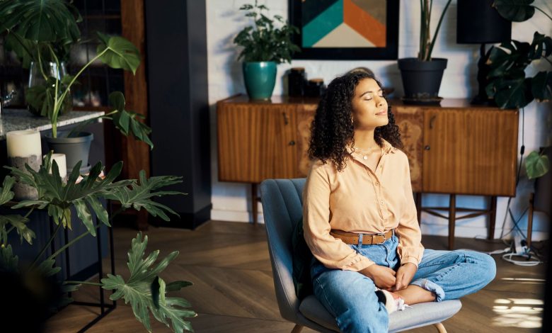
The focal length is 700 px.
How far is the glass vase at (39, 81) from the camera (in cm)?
339.5
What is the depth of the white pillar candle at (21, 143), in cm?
274.4
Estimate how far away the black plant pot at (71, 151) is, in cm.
301.2
